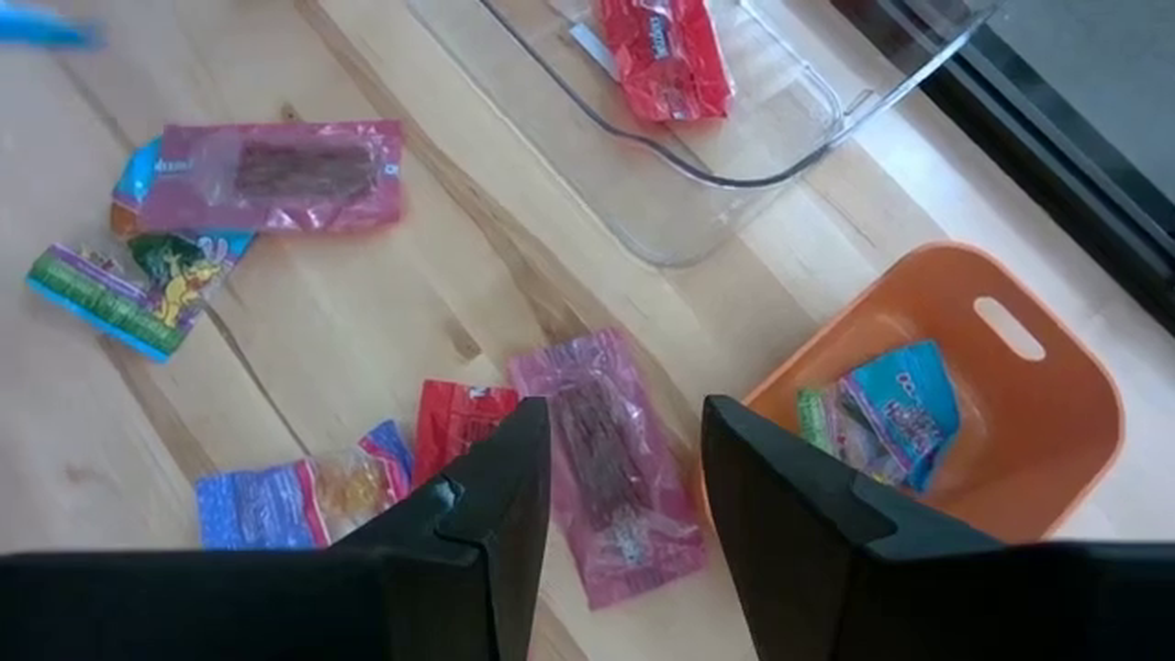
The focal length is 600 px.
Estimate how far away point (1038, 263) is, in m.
0.301
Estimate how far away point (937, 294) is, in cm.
25.5
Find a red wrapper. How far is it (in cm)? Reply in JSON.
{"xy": [450, 426], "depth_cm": 25.9}
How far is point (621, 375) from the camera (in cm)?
27.0
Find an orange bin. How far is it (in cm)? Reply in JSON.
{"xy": [1029, 349], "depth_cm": 24.9}
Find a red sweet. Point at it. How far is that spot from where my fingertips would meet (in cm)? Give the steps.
Where the fingertips would meet: pixel (643, 431), depth ≈ 10.9 cm
Red sweet: pixel (665, 54), depth ≈ 30.4 cm
Ahead = object depth − fingertip depth = 30.4 − 10.9 = 19.5 cm
Right of the fingertips ≈ 3.0 cm
Down from the fingertips ≈ -15.8 cm
Straight-line distance = √(ahead² + right² + down²) = √(19.5² + 3.0² + (-15.8)²) = 25.3 cm
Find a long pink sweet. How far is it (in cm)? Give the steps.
Location: (606, 461)
Edge pixels: (568, 342), (650, 589)
Apparent span = √((650 − 568)² + (589 − 342)²) = 260 px
Physical span ≈ 11.0 cm
Distance from the camera = focal length × physical span / apparent span = 600 × 11.0 / 260 = 25.4 cm
